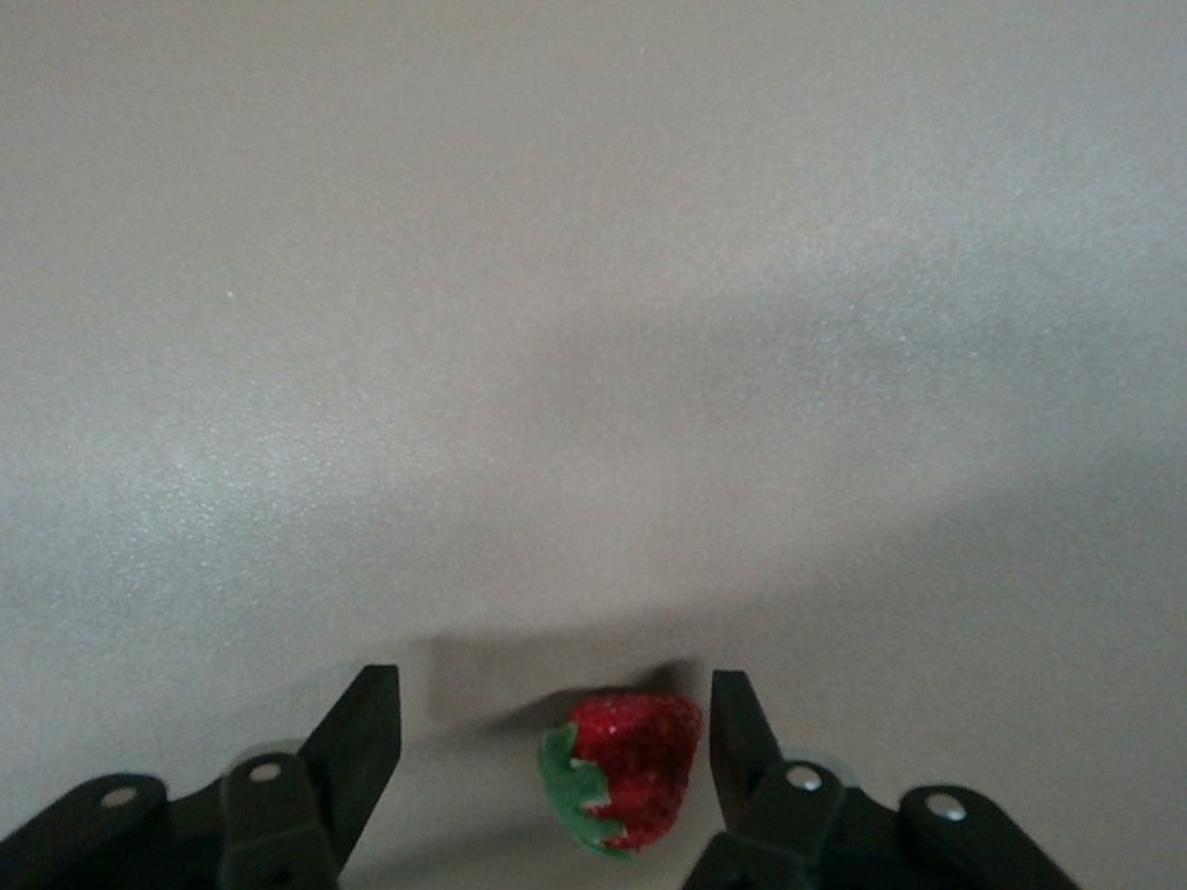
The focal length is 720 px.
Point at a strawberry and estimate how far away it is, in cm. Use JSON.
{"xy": [616, 768], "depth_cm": 14.1}
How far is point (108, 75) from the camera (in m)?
0.156
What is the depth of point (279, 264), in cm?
15.8
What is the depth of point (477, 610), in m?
0.161
